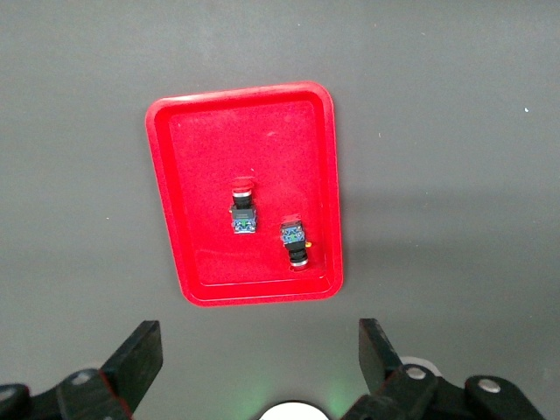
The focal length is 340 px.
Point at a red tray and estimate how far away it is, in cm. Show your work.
Pixel: (269, 135)
Edge pixels: (236, 90), (260, 302)
Span in the image = √((260 - 236)² + (302 - 90)²) = 213 px
Actual span ≈ 33.5 cm
Distance = focal length × actual span / span in the image = 340 × 33.5 / 213 = 53.5 cm
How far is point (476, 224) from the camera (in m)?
0.531
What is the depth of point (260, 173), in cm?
52.3
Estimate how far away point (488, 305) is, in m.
0.574
